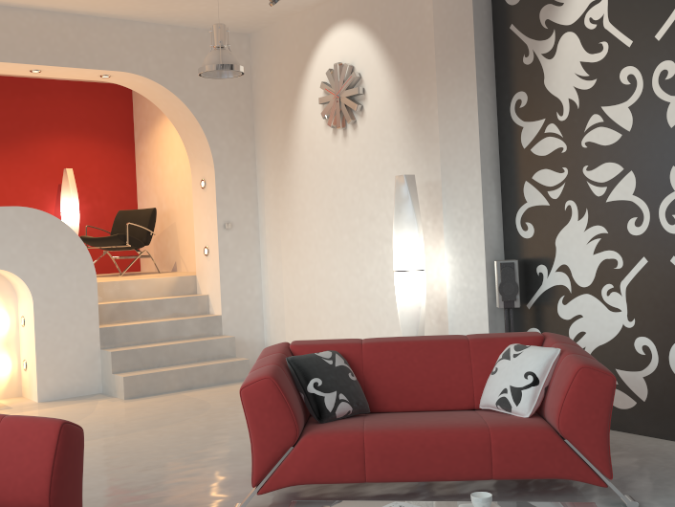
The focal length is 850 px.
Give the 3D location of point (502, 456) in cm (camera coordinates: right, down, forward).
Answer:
(77, 95, 403)

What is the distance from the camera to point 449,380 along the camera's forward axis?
184 inches

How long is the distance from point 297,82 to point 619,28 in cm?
351

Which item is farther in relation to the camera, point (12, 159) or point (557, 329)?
point (12, 159)

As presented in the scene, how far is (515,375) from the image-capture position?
14.5 feet

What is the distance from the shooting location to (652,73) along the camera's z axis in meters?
5.23

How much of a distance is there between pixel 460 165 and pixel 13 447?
398 centimetres

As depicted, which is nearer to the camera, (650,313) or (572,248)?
(650,313)

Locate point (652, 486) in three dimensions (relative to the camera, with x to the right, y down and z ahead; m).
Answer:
(1.59, 1.17, 4.39)

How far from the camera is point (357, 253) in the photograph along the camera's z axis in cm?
758

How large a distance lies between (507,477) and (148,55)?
566 cm

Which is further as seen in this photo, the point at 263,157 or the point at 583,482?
the point at 263,157

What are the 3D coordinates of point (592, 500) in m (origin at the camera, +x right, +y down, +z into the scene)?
(1.23, 1.19, 4.19)

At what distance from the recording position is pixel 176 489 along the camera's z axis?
4623 millimetres

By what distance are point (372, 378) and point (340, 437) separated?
67 centimetres

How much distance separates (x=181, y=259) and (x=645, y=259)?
624 centimetres

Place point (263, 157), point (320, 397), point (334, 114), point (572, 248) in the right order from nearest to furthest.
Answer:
1. point (320, 397)
2. point (572, 248)
3. point (334, 114)
4. point (263, 157)

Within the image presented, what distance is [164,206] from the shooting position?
10.6m

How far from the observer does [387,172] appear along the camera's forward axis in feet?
23.6

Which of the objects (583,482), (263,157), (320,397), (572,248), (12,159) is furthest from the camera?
(12,159)

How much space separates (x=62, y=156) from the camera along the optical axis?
34.7 ft

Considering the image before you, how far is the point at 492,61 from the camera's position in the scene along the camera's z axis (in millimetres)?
6195

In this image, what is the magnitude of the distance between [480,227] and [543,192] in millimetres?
505
